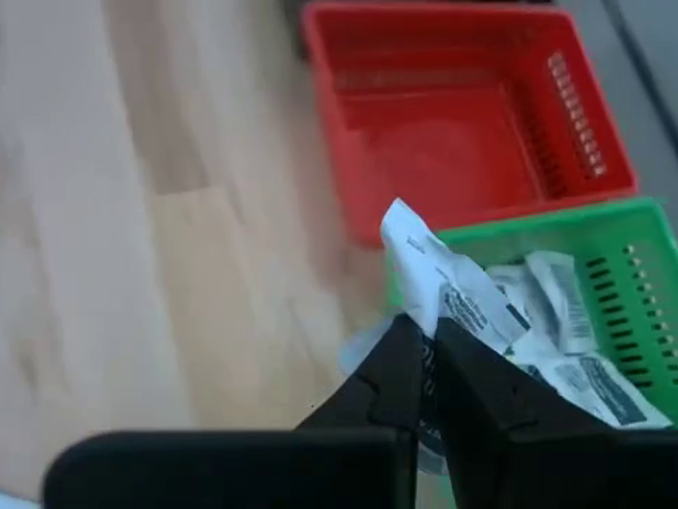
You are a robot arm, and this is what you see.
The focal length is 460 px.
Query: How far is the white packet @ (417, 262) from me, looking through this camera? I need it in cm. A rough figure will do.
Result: 11
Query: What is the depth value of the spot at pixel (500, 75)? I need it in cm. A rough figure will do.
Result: 27
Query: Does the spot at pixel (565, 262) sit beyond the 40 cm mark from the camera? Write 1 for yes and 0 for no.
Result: 0
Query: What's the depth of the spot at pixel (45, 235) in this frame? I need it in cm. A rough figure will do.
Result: 21
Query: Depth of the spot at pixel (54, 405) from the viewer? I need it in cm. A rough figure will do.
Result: 19
